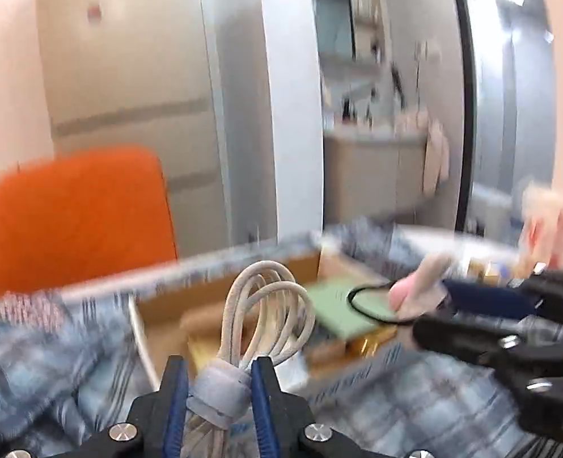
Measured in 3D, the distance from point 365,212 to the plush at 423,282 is 158.6 cm.
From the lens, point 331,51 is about 184.0 cm away.
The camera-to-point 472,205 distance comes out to 221.9 cm.
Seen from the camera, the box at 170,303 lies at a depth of 35.2 cm.
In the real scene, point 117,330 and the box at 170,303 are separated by 6.6 cm, point to point.
